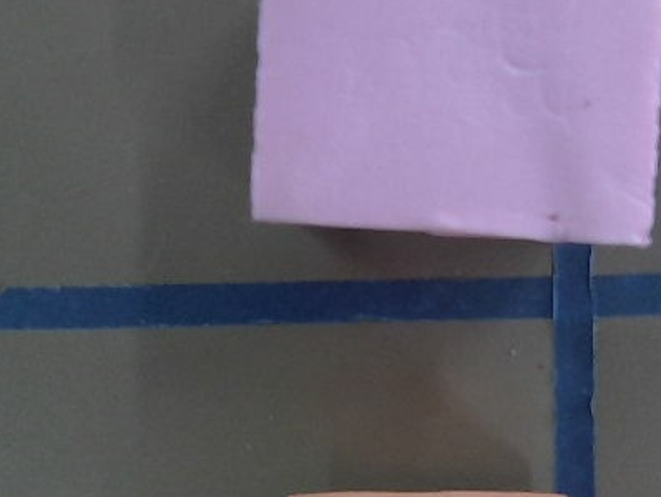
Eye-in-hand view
1. What's the distance to the surface at (557, 329) from the camera position? Reply in plain English.
Close to 17.3 cm.
2. closer to camera: the surface at (533, 14) or the surface at (135, 338)? Reply in plain English.
Going with the surface at (533, 14).
3. Am I right that the surface at (180, 467) is closer to the camera than the surface at (626, 200), or not? Return a boolean.
False
4. How far does the surface at (626, 200) sit from the surface at (180, 467)? Reply in plain English.
That's roughly 11.7 cm.
5. How do the surface at (560, 140) and the surface at (389, 424) compare, which is closer to the camera? Reply in plain English.
I'd say the surface at (560, 140).
6. How far is the surface at (533, 14) located from the surface at (557, 329)? Reply in plain English.
~8.3 cm
